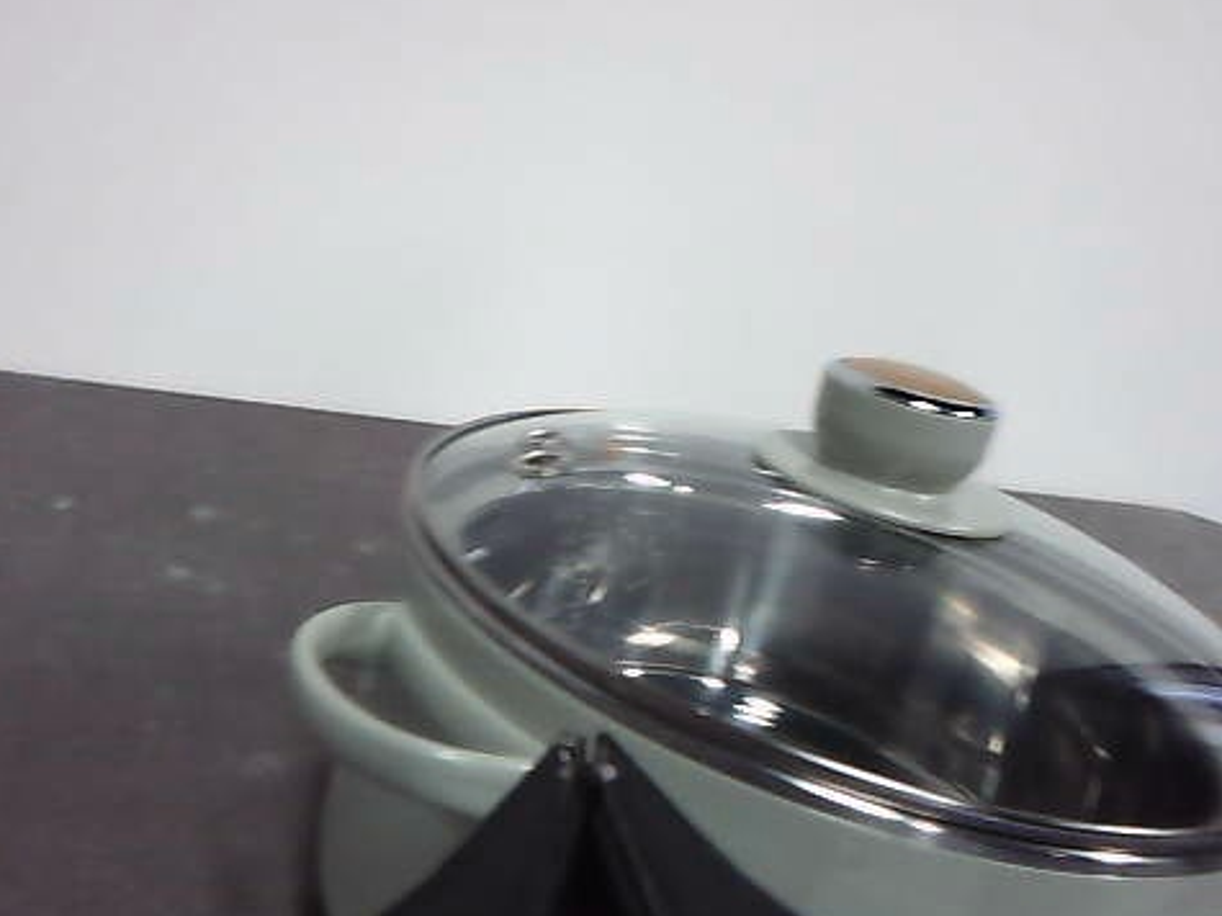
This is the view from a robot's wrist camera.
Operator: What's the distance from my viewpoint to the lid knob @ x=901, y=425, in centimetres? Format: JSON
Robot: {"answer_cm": 28.9}
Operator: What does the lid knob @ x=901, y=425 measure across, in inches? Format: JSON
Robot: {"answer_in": 1.7}
